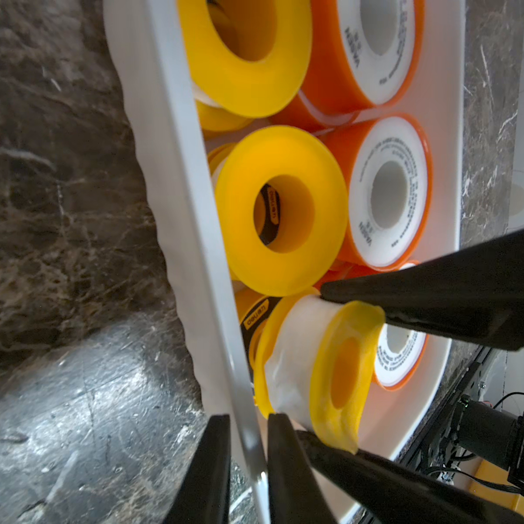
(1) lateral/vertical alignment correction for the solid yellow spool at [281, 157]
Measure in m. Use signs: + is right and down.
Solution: [+0.012, -0.072]
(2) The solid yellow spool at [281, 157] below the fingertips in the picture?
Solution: no
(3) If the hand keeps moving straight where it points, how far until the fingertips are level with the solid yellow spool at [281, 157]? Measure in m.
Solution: 0.048
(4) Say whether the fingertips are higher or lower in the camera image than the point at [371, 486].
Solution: higher
